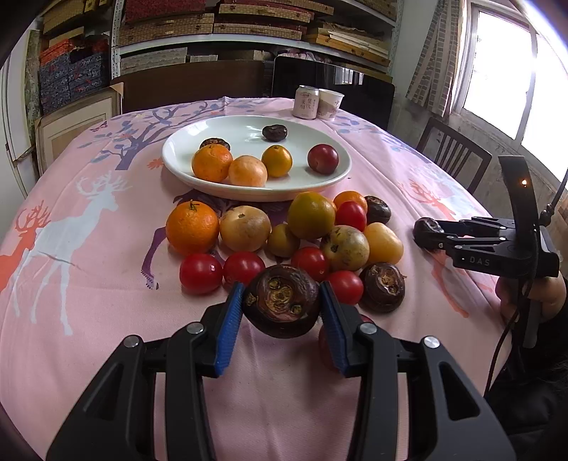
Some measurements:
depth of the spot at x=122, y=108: 81 cm
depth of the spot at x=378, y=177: 32 cm
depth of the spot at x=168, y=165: 20 cm
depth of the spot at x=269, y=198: 20 cm
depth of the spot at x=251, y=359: 12 cm
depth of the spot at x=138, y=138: 34 cm
